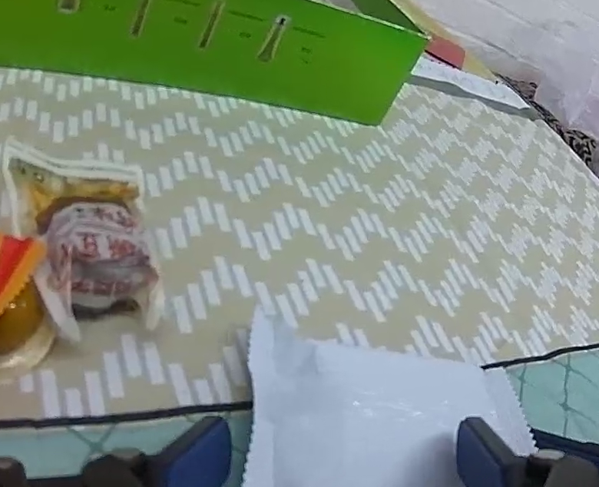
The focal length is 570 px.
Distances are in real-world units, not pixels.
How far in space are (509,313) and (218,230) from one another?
0.478 ft

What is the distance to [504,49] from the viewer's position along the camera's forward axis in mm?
996

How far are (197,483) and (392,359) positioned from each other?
0.090 metres

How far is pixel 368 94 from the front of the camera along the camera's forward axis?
337mm

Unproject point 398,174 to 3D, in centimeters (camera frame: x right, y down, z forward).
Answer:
(5.6, -4.0, 32.2)

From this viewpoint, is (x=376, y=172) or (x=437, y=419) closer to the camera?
(x=437, y=419)

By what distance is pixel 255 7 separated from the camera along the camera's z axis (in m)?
0.275

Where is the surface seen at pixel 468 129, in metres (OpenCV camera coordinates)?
(0.131, -0.092, 0.432)

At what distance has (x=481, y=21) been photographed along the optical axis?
93.0cm

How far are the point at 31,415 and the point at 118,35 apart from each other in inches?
7.61

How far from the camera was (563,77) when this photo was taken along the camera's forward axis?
2.926ft

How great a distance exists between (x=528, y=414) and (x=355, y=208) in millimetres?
126

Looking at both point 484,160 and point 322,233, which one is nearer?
point 322,233

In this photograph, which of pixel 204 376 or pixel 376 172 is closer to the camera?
pixel 204 376

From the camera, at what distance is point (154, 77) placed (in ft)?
0.945

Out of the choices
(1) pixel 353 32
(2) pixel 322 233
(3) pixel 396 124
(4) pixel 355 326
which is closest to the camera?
(4) pixel 355 326

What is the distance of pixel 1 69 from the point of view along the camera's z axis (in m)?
0.252

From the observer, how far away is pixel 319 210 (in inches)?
10.40

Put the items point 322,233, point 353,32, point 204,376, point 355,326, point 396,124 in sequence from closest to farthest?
point 204,376
point 355,326
point 322,233
point 353,32
point 396,124

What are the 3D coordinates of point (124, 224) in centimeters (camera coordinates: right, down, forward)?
(-5.4, -0.6, 17.2)

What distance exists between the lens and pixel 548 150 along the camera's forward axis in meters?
0.488

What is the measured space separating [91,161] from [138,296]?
0.084 m

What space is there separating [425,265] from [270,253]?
3.19 inches
